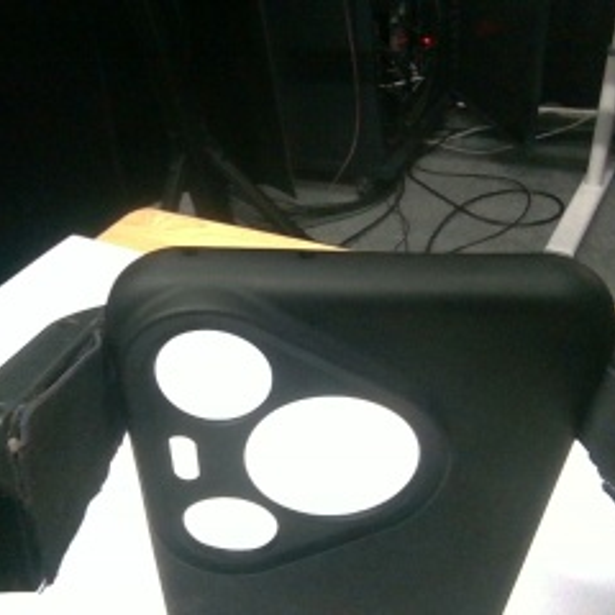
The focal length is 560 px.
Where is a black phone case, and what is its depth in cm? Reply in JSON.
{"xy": [352, 462], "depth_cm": 9.1}
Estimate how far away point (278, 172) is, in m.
1.555
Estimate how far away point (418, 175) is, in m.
1.829
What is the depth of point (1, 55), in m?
1.108
